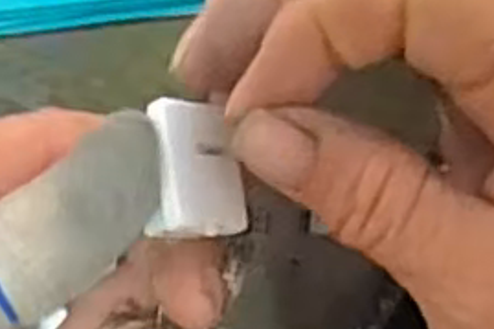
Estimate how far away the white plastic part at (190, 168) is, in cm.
22.6
